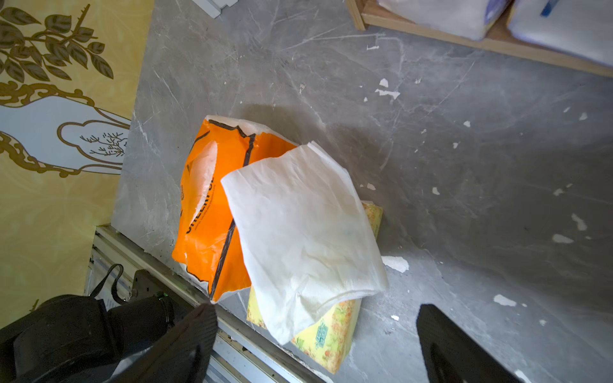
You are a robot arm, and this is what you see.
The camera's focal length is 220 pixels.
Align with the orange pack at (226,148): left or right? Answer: left
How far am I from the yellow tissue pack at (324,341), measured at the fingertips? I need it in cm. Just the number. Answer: 8.2
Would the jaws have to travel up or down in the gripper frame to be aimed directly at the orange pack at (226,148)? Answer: up
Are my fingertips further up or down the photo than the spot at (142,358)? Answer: up
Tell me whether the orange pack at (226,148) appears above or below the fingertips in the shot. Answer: above
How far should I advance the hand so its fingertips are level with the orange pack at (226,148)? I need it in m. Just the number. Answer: 0.130
